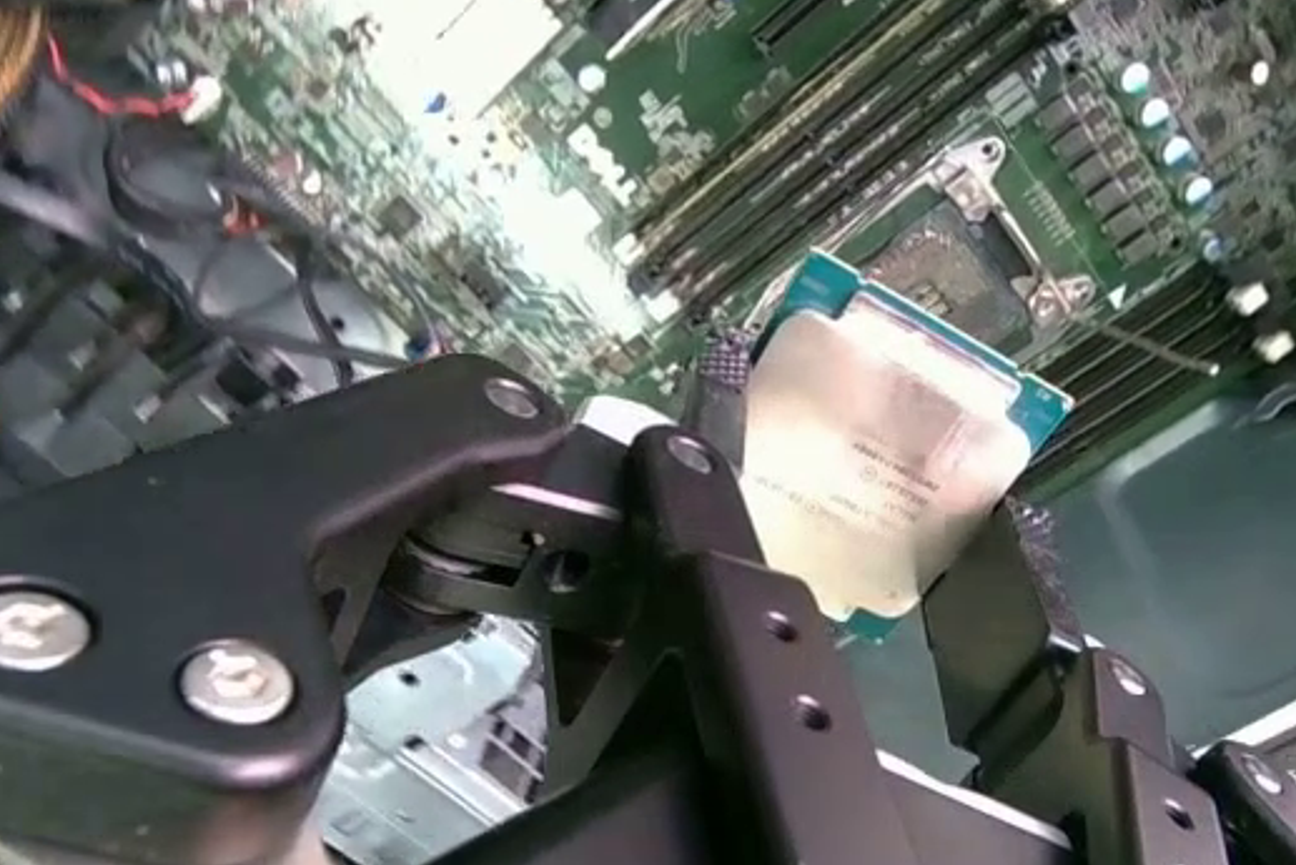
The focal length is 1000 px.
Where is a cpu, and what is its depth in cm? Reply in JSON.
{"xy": [886, 467], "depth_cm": 14.5}
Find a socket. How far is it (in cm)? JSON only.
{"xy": [973, 264], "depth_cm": 32.4}
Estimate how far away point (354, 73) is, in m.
0.300
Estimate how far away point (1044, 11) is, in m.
0.279
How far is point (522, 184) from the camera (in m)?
0.317
